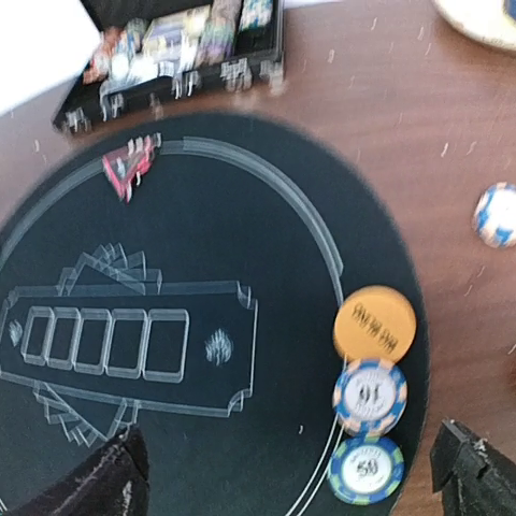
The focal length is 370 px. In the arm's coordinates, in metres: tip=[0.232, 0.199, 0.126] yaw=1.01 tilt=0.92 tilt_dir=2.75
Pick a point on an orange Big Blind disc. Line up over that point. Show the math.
Orange Big Blind disc: at (375, 319)
Going straight down, the gripper lands at: (337, 440)
Error right in the image: about 0.028 m
Error up in the image: about 0.071 m
Image right, in the arm's axes = (cos(yaw), sin(yaw)) = (cos(1.01), sin(1.01)) = (0.532, 0.847)
Image up, in the arm's axes = (-sin(yaw), cos(yaw)) = (-0.847, 0.532)
Move = error right * image right + error up * image up = 0.028 * (0.532, 0.847) + 0.071 * (-0.847, 0.532) = (-0.045, 0.061) m
Goal = tip + move = (0.232, 0.199) + (-0.045, 0.061) = (0.187, 0.260) m
Distance to move = sqrt((-0.045)^2 + 0.061^2) = 0.076 m
Already lined up (within 0.02 m)? 0.076 >= 0.02, so no
